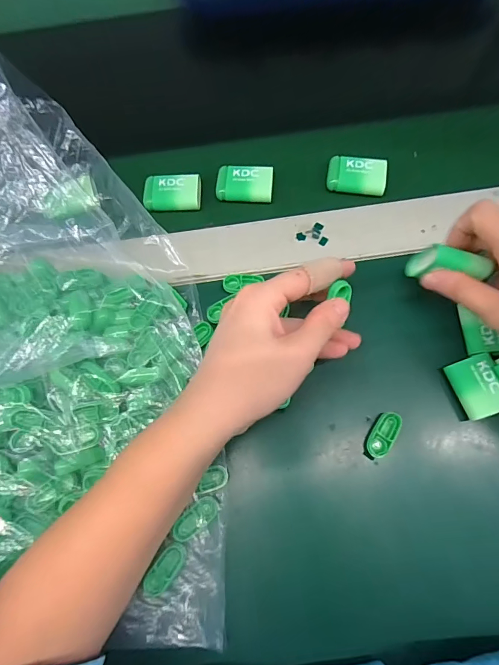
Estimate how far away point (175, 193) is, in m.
0.34
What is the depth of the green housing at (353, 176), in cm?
33.8
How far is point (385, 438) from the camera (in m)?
0.27
